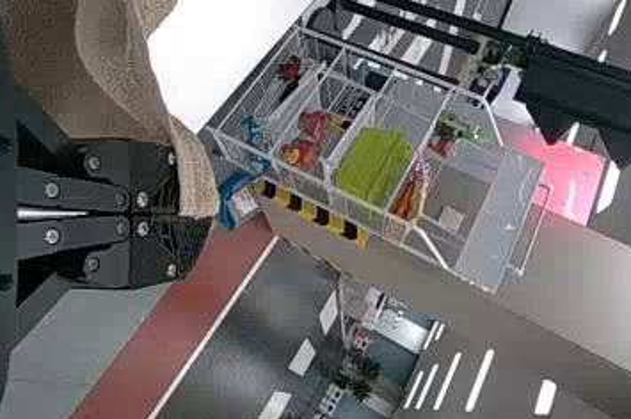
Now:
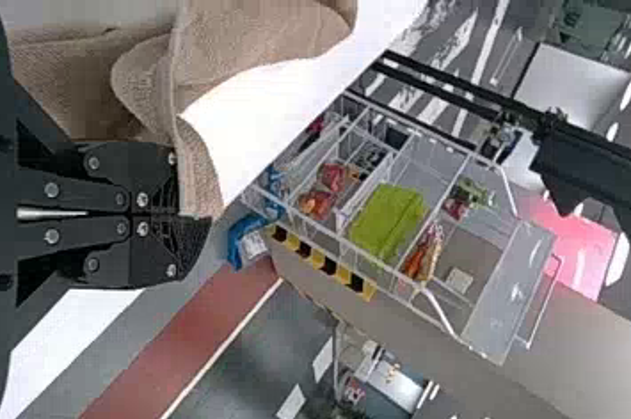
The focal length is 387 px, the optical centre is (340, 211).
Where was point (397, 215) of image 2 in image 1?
[382, 157]
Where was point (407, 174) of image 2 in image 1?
[390, 117]
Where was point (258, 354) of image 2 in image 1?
[264, 312]
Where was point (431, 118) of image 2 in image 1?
[414, 58]
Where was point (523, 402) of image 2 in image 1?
[519, 327]
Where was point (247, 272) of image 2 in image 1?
[241, 232]
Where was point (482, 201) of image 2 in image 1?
[468, 136]
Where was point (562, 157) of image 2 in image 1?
[545, 82]
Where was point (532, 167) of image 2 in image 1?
[516, 97]
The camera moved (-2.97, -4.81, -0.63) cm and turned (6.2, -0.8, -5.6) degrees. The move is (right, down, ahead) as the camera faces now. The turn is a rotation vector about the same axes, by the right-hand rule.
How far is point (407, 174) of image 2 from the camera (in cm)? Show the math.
Same point in image 1: (390, 117)
Lens distortion: small
Corrected for the turn = (390, 117) rotated by (-6.2, 0.8, 5.6) degrees = (401, 166)
Parallax in y = 166 - 174 = -8 px, too small to triangulate
Depth ≈ 212.6 cm
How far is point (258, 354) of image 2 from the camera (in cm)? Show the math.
Same point in image 1: (264, 312)
Lens distortion: small
Corrected for the turn = (264, 312) rotated by (-6.2, 0.8, 5.6) degrees = (255, 350)
Parallax in y = 350 - 354 = -4 px, too small to triangulate
Depth ≈ 364.0 cm
